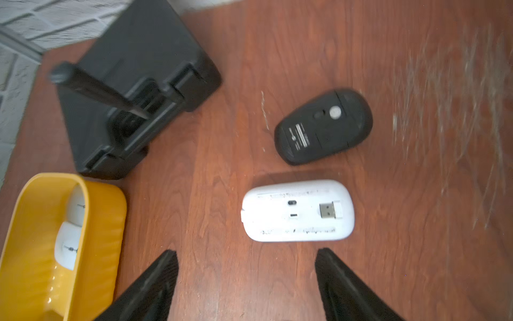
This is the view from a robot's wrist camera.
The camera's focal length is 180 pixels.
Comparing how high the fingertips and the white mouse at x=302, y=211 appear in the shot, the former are lower.
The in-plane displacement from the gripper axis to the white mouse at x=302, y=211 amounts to 54 mm right and 40 mm down.
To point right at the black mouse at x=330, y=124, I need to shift 85 mm right and 33 mm up.
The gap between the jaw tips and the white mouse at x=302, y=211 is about 105 mm.
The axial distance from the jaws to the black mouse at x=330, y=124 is 121 mm.
